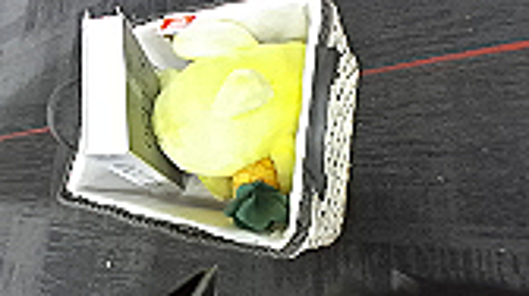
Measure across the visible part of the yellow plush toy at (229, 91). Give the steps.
Actual span ≈ 23.7 cm
Endpoints: (217, 195), (237, 27)
Apparent span = √((237 - 217)² + (195 - 27)²) = 169 px
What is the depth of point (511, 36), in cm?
34.2
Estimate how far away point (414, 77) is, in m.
0.386
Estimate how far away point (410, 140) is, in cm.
37.3
